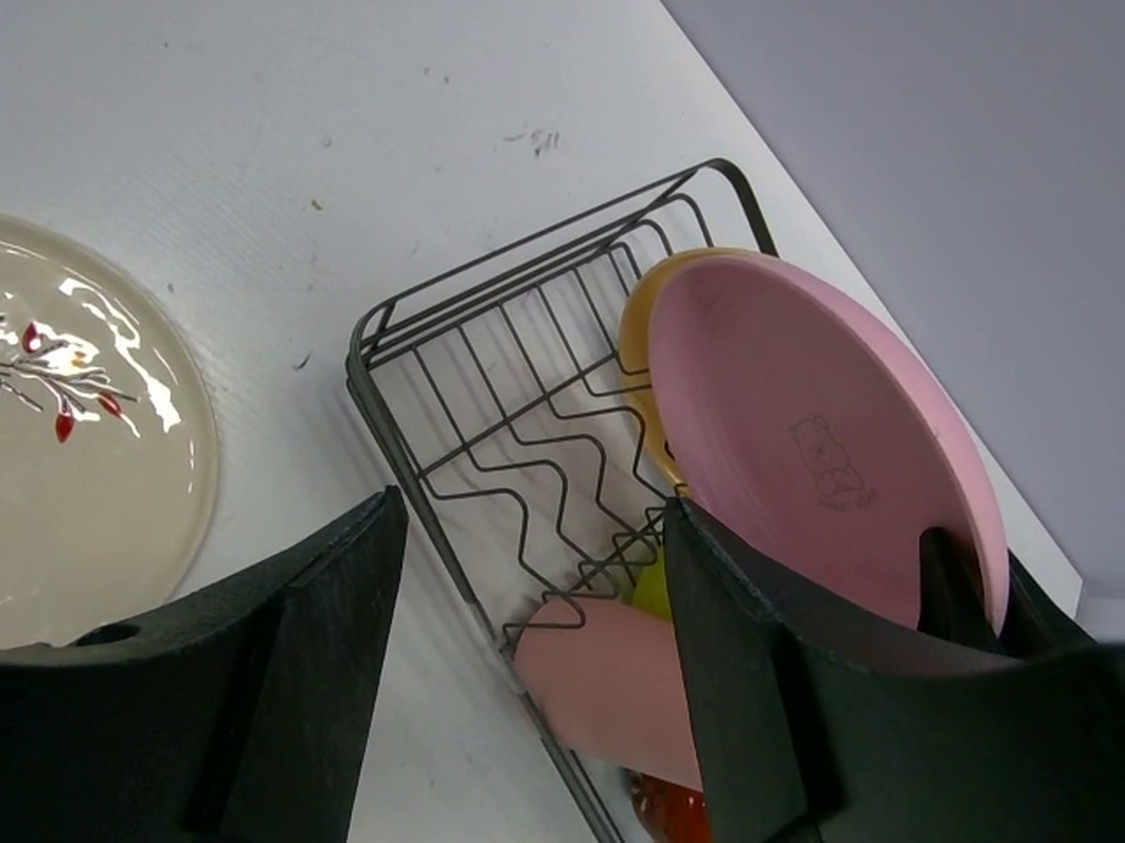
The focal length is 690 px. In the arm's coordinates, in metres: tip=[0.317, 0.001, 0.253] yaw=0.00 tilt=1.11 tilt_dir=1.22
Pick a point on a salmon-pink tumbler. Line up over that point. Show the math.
Salmon-pink tumbler: at (617, 675)
Spot straight below the gripper: (278, 504)
Gap right in the image: about 0.136 m
Gap up in the image: about -0.079 m
Image right, in the arm's axes = (cos(yaw), sin(yaw)) = (cos(0.00), sin(0.00)) = (1.000, 0.000)
Image up, in the arm's axes = (-sin(yaw), cos(yaw)) = (0.000, 1.000)
Move = gap right * image right + gap up * image up = 0.136 * (1.000, 0.000) + (-0.079) * (0.000, 1.000) = (0.136, -0.079) m
Target = tip + move = (0.317, 0.001) + (0.136, -0.079) = (0.453, -0.078) m
Distance to move = sqrt(0.136^2 + (-0.079)^2) = 0.157 m
Lined up before moving (within 0.02 m)? 0.157 >= 0.02, so no
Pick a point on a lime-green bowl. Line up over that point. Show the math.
Lime-green bowl: at (647, 590)
Spot straight below the gripper: (278, 504)
Gap right in the image: about 0.215 m
Gap up in the image: about -0.051 m
Image right, in the arm's axes = (cos(yaw), sin(yaw)) = (cos(0.00), sin(0.00)) = (1.000, 0.000)
Image up, in the arm's axes = (-sin(yaw), cos(yaw)) = (0.000, 1.000)
Move = gap right * image right + gap up * image up = 0.215 * (1.000, 0.000) + (-0.051) * (0.000, 1.000) = (0.215, -0.051) m
Target = tip + move = (0.317, 0.001) + (0.215, -0.051) = (0.532, -0.050) m
Distance to move = sqrt(0.215^2 + (-0.051)^2) = 0.221 m
Lined up before moving (within 0.02 m)? 0.221 >= 0.02, so no
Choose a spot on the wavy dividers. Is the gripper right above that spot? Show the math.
Wavy dividers: at (519, 496)
Spot straight below the gripper: (278, 504)
Gap right in the image: about 0.138 m
Gap up in the image: about 0.007 m
Image right, in the arm's axes = (cos(yaw), sin(yaw)) = (cos(0.00), sin(0.00)) = (1.000, 0.000)
Image up, in the arm's axes = (-sin(yaw), cos(yaw)) = (0.000, 1.000)
Move = gap right * image right + gap up * image up = 0.138 * (1.000, 0.000) + 0.007 * (0.000, 1.000) = (0.138, 0.007) m
Target = tip + move = (0.317, 0.001) + (0.138, 0.007) = (0.455, 0.008) m
Distance to move = sqrt(0.138^2 + 0.007^2) = 0.138 m
Lined up (within 0.02 m)? 0.138 >= 0.02, so no
